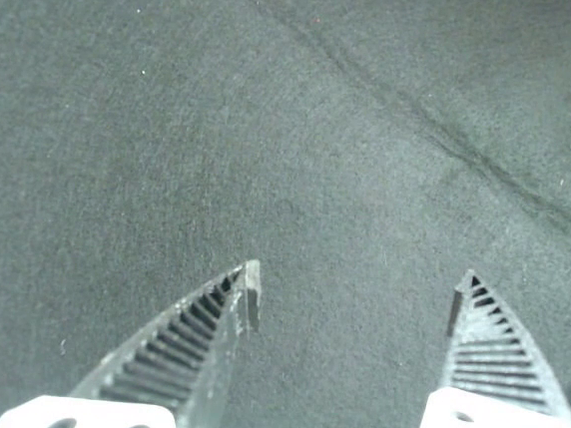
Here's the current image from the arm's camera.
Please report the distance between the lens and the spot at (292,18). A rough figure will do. 21 cm.
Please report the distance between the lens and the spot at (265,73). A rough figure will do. 20 cm.
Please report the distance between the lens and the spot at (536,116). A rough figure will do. 20 cm.
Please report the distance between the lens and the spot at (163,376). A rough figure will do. 9 cm.
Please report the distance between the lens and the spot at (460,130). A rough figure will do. 19 cm.
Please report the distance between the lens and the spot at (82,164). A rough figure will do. 17 cm.
